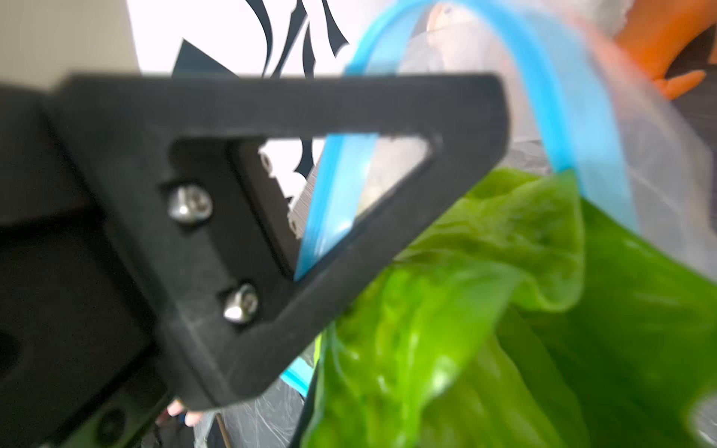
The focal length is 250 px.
distance from camera to the point at <123, 53> (inches):
15
the point at <279, 18> depth from viewpoint (inches):
18
measured distance the point at <312, 33> to the point at <345, 42> (inches):
3
the point at <437, 164> distance from viewpoint (inches):
2
further back: the point at <66, 222> or the point at <312, 33>:
point at <312, 33>
larger camera distance the point at <267, 90> or the point at <345, 42>:
point at <345, 42>
straight-line distance the point at <66, 222> to the point at <123, 53> (inches):
20
